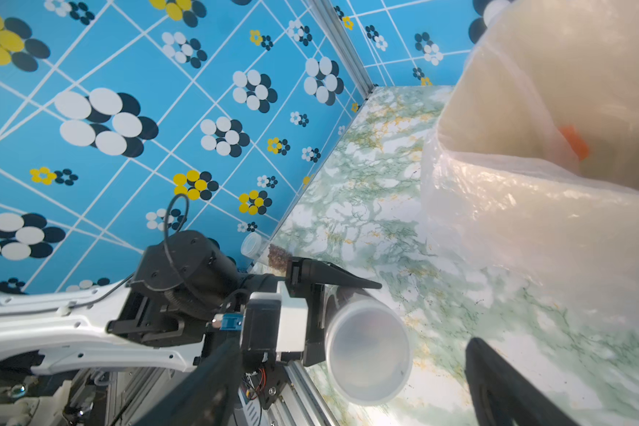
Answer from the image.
Determine the left-right offset of the orange scrap from the fingertips.
=> About 27.6 cm right, I think.
What forward distance along the approach axis separates the fingertips from the orange scrap?
=> 24.5 cm.
